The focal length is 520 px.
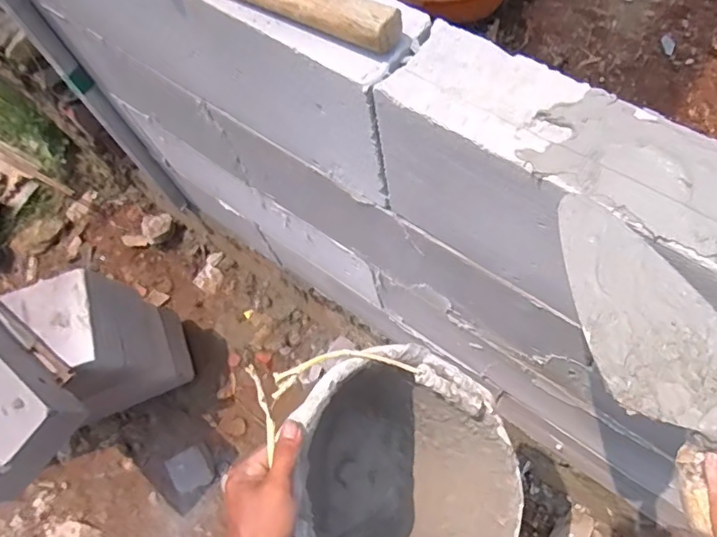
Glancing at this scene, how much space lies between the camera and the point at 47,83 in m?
1.306

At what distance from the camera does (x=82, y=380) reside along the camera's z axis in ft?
3.846

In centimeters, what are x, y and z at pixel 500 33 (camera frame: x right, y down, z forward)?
(41.6, -67.7, 150.2)

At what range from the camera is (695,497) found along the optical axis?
0.282m

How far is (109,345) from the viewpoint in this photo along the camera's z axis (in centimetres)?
109.2

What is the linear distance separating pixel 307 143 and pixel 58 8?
49.8 cm

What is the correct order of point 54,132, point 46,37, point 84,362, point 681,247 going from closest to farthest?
point 681,247 → point 46,37 → point 84,362 → point 54,132

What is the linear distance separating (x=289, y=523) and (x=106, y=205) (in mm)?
1516

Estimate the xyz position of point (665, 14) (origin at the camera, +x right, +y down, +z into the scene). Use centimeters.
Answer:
(78.4, -64.7, 128.1)

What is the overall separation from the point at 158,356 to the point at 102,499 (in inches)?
17.51

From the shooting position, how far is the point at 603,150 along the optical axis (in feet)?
1.250

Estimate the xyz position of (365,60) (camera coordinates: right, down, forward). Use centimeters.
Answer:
(0.8, -17.8, 45.8)

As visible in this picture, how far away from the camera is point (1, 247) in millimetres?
1697

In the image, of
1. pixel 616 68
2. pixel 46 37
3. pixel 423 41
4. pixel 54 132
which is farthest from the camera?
pixel 54 132

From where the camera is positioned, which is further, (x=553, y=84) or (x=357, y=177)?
(x=357, y=177)

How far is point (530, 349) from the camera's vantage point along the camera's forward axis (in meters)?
0.672

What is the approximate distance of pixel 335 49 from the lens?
467 mm

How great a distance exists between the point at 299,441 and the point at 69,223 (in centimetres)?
154.1

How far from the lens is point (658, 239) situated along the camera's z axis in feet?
1.146

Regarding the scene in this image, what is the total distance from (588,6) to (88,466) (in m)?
1.800

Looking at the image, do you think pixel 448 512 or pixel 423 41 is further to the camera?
pixel 448 512

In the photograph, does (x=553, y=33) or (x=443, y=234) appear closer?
(x=443, y=234)

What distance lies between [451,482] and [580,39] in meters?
1.237
